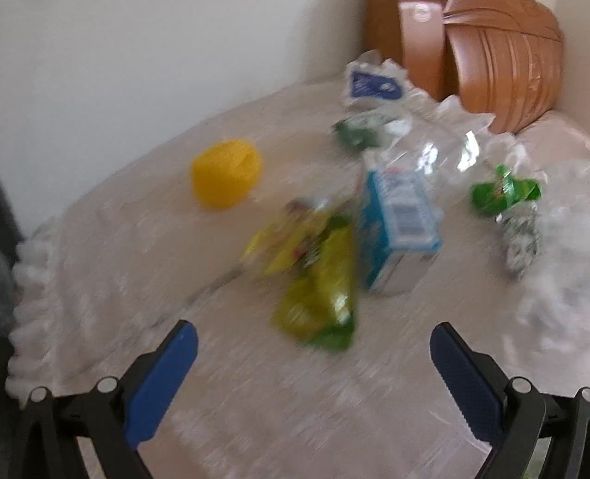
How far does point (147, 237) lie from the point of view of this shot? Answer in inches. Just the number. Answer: 11.2
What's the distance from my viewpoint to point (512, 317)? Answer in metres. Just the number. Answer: 0.188
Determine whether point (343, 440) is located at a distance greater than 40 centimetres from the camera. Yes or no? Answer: No.
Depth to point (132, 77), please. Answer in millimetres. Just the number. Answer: 309
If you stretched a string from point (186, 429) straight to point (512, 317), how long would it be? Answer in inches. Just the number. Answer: 11.3
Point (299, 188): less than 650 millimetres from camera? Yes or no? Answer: Yes.
